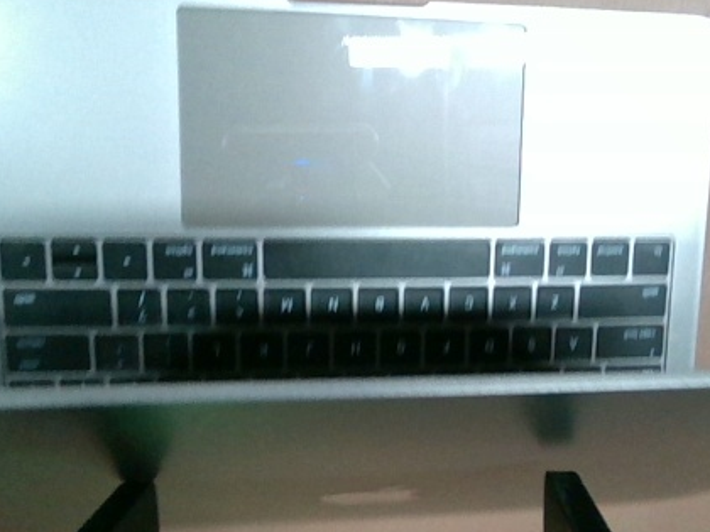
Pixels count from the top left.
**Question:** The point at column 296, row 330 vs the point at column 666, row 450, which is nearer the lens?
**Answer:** the point at column 666, row 450

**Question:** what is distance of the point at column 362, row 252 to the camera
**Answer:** approximately 26.6 centimetres

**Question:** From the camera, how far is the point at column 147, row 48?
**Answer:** approximately 24.8 centimetres

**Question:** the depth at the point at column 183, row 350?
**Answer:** approximately 26.8 centimetres

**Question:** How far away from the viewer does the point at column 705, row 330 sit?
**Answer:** approximately 28.8 centimetres

